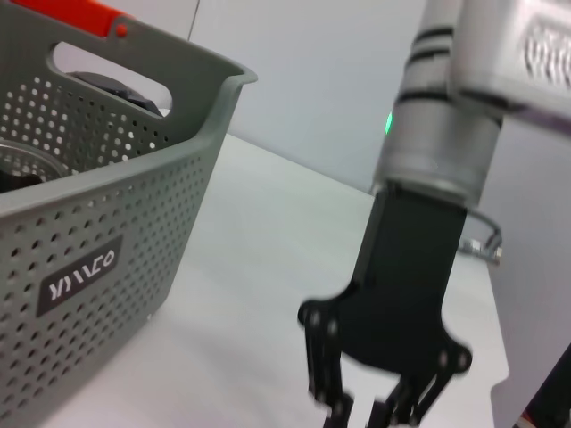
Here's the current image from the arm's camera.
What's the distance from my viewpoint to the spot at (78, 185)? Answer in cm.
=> 21.2 cm.
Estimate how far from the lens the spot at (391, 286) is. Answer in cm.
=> 26.2 cm.
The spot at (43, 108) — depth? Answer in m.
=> 0.445 m.
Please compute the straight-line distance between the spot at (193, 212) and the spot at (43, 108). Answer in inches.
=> 6.7 in.
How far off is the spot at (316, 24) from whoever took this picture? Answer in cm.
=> 81.0 cm.
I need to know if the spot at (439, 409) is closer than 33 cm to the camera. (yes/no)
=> No.
